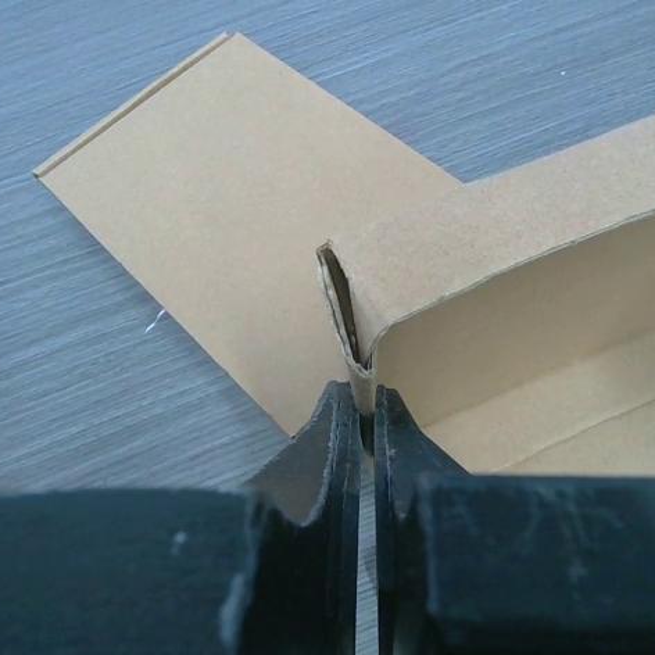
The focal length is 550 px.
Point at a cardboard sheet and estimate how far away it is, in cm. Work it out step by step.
Pixel: (215, 181)
Opposite edges: (162, 303), (354, 111)
Span in the image = √((354 − 162)² + (303 − 111)²) = 272 px
Actual span ≈ 12.9 cm
Distance = focal length × actual span / span in the image = 550 × 12.9 / 272 = 26.1 cm
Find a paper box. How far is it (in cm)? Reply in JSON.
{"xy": [601, 308], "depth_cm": 19.7}
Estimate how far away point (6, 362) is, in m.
0.26
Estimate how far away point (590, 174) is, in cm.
12.6
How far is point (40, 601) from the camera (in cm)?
3.0
